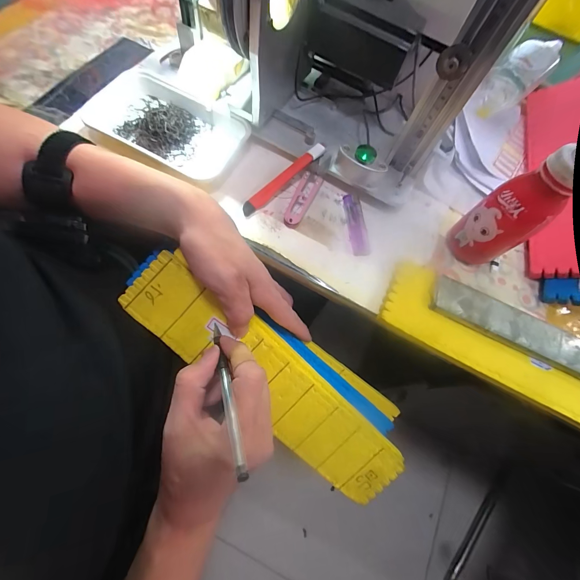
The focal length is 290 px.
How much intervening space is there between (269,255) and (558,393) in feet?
1.018

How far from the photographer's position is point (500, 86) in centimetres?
41.0

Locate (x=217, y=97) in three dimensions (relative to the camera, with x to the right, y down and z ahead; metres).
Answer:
(-0.090, -0.238, 0.355)

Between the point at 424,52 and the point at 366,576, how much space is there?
1.036m

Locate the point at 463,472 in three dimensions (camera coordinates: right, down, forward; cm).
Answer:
(46.9, 49.6, 80.0)

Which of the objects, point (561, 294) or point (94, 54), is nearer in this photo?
point (561, 294)

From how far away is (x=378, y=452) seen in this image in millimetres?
319

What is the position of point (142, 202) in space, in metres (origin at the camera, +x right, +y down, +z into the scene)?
(-0.121, -0.072, 0.237)

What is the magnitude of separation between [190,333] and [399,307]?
20.8 cm

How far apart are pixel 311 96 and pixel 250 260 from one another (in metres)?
0.267

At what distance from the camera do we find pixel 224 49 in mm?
346

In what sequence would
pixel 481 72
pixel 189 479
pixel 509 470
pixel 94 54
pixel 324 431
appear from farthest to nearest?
pixel 509 470 → pixel 94 54 → pixel 324 431 → pixel 481 72 → pixel 189 479

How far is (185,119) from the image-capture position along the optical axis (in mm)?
334

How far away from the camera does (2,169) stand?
0.225 metres

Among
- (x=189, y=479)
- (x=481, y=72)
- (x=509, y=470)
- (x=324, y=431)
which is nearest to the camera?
(x=189, y=479)

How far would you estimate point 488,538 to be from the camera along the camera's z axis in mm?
751

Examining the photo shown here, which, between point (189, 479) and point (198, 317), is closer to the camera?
point (189, 479)

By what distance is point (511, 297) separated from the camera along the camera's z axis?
1.086ft

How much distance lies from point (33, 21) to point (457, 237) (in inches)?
24.72

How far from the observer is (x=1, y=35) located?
14.85 inches

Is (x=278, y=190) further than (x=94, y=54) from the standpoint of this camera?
No

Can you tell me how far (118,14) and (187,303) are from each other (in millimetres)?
481

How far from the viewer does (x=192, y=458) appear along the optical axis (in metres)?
0.216
